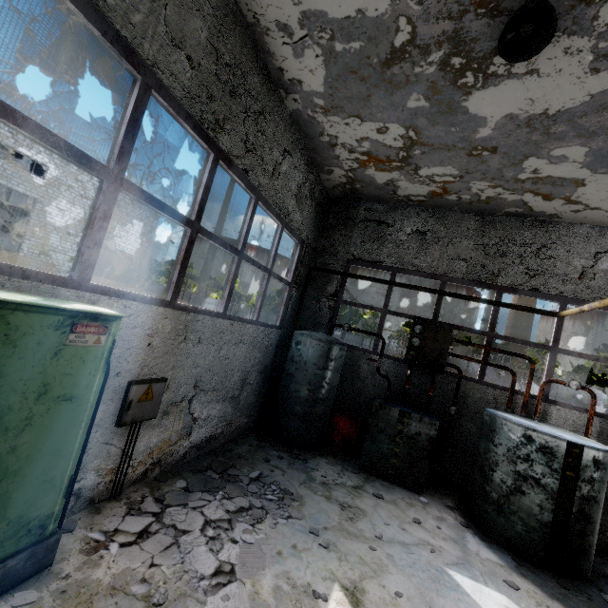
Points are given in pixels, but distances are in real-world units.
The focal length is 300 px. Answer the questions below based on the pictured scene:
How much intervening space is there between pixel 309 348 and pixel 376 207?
4613 millimetres

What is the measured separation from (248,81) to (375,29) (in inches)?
77.0

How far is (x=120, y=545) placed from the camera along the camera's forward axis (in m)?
3.33

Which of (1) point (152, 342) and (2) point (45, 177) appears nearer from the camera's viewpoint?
(1) point (152, 342)

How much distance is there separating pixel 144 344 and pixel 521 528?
680cm

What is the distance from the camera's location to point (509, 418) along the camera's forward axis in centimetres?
593

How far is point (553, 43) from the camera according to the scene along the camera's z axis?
144 inches

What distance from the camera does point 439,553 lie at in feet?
15.5

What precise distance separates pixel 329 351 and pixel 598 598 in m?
5.81

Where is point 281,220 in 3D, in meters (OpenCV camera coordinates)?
(-0.50, -1.88, 6.86)

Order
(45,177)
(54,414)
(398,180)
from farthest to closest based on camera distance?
(45,177) → (398,180) → (54,414)

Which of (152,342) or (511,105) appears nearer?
(152,342)

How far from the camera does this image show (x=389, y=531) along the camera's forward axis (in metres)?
4.93

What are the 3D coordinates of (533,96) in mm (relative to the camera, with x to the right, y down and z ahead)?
(3319, -3003, 4398)

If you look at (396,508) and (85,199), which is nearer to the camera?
(396,508)

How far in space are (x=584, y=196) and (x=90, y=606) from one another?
9717mm

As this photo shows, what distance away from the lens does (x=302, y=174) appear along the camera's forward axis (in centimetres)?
723

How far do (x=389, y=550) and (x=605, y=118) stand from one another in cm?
707

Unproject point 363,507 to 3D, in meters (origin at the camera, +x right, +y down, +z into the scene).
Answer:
(1.06, 3.65, 5.44)

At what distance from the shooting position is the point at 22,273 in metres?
2.65

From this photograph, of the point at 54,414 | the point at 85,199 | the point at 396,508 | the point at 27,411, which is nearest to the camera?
the point at 27,411

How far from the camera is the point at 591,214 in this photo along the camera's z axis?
22.2 ft

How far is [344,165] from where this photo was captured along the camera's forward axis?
24.4ft
